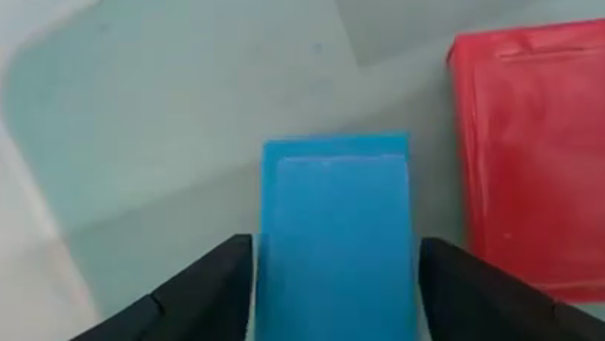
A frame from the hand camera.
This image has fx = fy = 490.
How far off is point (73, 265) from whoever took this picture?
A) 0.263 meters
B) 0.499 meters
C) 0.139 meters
C) 0.139 meters

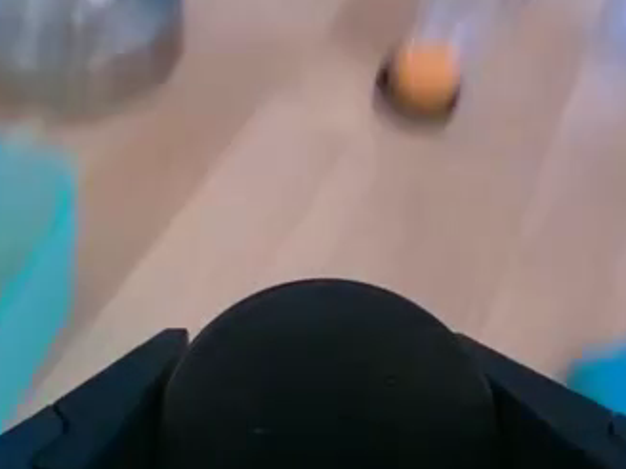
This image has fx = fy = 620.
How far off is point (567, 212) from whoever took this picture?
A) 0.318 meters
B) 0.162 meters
A) 0.318 meters

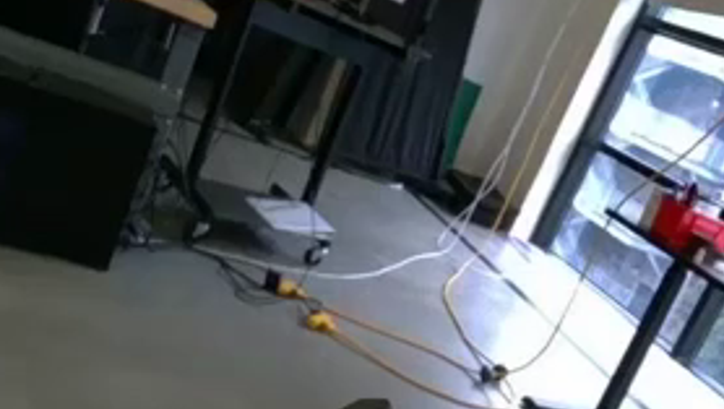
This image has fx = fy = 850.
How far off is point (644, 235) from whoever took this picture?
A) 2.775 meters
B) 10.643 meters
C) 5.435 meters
A) 2.775 meters

